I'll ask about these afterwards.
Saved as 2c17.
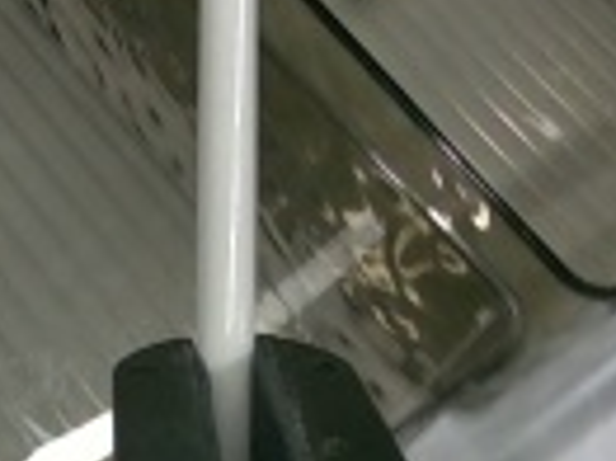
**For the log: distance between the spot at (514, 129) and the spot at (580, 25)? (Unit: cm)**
around 5.2 cm

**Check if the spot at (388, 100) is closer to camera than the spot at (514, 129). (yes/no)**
yes

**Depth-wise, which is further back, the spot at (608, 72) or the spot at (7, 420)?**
the spot at (608, 72)

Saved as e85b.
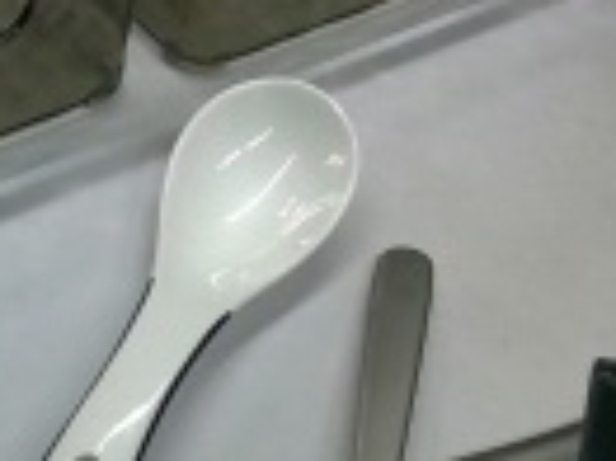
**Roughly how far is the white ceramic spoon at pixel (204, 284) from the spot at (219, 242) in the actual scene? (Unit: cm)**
around 1.4 cm

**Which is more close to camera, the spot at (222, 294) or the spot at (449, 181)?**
the spot at (222, 294)

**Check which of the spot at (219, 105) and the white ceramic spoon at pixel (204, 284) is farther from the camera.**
the spot at (219, 105)

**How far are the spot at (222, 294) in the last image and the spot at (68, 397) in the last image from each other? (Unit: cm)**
around 3.9 cm

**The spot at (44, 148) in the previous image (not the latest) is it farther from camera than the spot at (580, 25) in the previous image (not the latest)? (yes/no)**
no

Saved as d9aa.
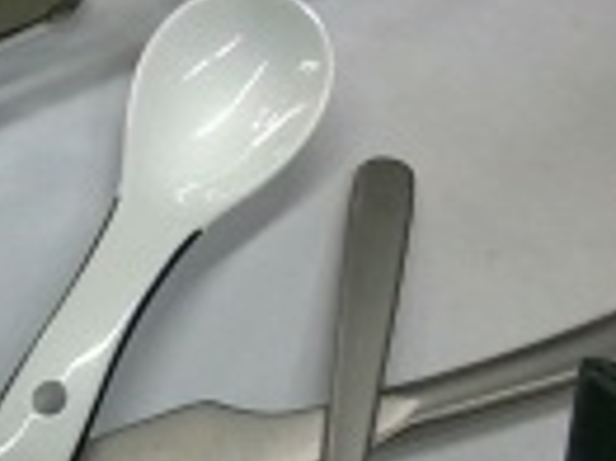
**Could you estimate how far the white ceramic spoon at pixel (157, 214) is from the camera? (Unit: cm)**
around 20.0 cm

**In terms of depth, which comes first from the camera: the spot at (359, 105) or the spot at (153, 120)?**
the spot at (153, 120)

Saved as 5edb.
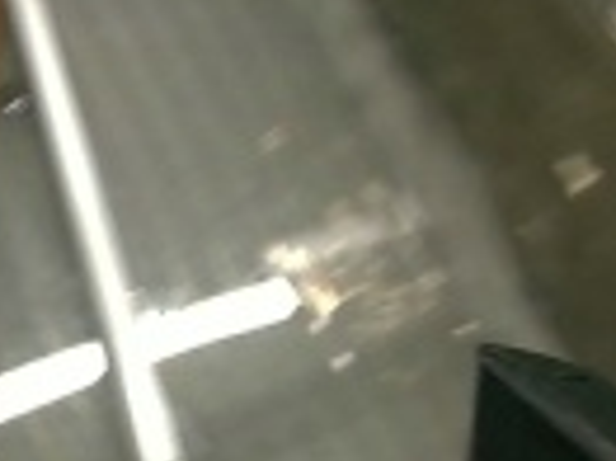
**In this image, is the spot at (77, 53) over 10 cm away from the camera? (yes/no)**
yes

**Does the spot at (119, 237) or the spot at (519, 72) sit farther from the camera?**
the spot at (519, 72)

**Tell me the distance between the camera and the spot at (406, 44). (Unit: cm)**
around 24.9 cm

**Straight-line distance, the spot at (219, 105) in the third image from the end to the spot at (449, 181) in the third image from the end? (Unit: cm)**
around 6.6 cm

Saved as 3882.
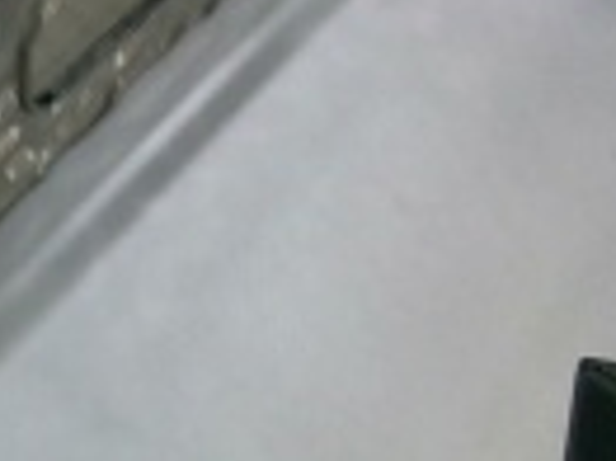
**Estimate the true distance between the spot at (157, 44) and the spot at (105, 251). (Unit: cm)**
around 5.0 cm

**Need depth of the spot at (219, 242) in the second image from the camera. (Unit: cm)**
around 22.3 cm

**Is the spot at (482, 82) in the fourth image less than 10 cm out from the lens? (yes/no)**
no

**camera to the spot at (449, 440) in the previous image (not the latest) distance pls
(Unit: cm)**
around 22.1 cm

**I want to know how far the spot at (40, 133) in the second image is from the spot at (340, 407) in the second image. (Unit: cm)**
around 10.2 cm

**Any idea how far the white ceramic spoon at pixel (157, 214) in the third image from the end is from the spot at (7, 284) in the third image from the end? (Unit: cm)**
around 3.3 cm

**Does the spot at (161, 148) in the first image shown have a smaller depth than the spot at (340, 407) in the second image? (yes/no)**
no

